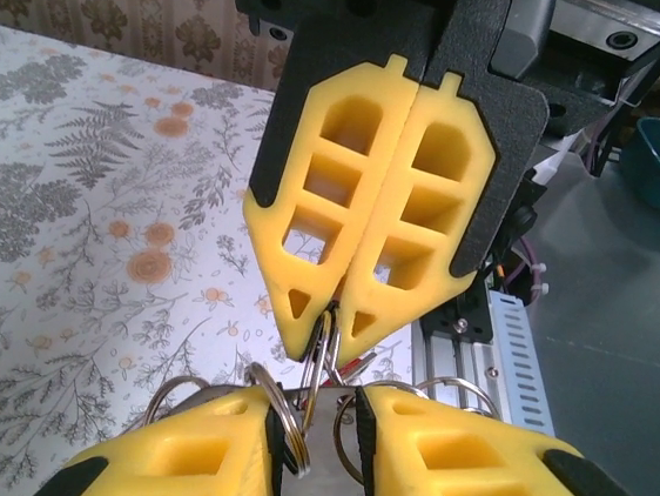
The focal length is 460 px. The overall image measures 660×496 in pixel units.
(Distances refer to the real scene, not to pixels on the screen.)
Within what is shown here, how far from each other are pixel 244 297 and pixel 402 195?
1.149 feet

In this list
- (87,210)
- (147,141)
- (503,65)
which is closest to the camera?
(503,65)

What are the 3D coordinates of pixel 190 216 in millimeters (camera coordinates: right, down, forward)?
(-145, -33, 473)

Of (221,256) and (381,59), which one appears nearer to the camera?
(381,59)

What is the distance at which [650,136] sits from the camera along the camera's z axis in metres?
0.715

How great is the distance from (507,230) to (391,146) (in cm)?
35.3

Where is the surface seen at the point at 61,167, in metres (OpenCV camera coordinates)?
(-0.288, -0.086, 0.477)

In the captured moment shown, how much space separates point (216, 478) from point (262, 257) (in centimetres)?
4.5

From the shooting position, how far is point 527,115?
0.295 ft

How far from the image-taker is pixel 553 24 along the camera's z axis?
10.3 centimetres

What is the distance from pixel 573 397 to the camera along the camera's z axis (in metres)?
0.437

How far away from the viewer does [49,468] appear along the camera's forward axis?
0.998 feet

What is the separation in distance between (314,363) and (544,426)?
0.389 meters

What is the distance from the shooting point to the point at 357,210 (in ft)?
0.302

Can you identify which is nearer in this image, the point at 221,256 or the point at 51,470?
the point at 51,470

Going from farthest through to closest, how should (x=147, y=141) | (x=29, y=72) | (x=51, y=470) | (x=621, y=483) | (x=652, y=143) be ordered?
(x=652, y=143) → (x=29, y=72) → (x=147, y=141) → (x=621, y=483) → (x=51, y=470)

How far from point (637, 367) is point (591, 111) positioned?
464 millimetres

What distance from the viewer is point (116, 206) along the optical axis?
0.460 meters

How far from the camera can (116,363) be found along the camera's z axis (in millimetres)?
359

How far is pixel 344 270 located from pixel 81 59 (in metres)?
0.674

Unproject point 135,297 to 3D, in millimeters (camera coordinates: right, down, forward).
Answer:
(-172, 44, 399)

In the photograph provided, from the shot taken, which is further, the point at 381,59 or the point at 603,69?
the point at 603,69

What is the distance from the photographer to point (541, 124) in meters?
0.090
